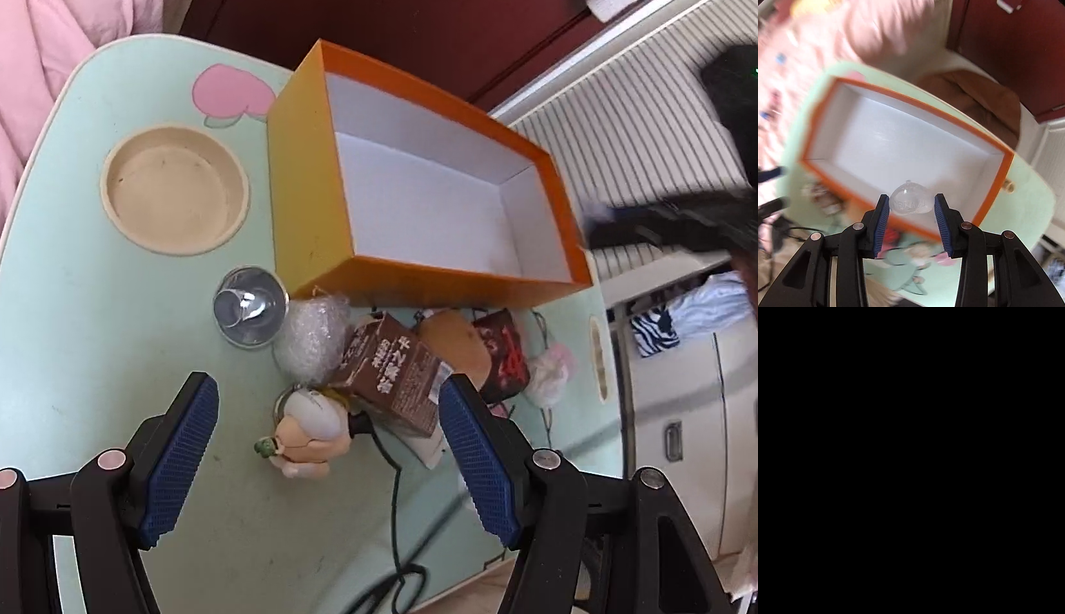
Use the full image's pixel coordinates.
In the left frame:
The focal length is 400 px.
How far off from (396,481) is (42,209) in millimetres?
229

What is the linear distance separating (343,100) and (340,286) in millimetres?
132

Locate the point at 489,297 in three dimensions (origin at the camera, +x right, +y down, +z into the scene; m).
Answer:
(0.075, -0.005, 0.259)

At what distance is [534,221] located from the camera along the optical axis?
337 mm

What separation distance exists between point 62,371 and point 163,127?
0.137 metres

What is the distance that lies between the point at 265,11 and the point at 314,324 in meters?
0.841

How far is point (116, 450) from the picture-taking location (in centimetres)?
6.9

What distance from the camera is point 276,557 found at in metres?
0.155

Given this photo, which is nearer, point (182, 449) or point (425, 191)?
point (182, 449)

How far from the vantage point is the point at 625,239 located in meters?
0.219

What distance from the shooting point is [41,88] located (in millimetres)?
188

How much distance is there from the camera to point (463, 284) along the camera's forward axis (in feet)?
0.690

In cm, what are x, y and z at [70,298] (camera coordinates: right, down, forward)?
(-12.8, -0.1, 13.0)

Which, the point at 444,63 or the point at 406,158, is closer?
the point at 406,158

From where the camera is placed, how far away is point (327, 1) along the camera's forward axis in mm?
662

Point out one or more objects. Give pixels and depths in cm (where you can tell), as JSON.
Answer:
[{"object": "mint-green table", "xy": [83, 362], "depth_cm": 12.8}, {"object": "round recessed holder", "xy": [175, 189], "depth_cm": 18.2}, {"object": "empty orange box", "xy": [309, 170], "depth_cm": 17.9}, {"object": "glass cup", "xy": [248, 308]}, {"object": "black cable", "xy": [394, 523]}, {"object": "red-black packet", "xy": [506, 356], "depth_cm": 25.4}]

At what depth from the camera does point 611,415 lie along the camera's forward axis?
0.424 m

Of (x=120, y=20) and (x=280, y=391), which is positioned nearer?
(x=280, y=391)
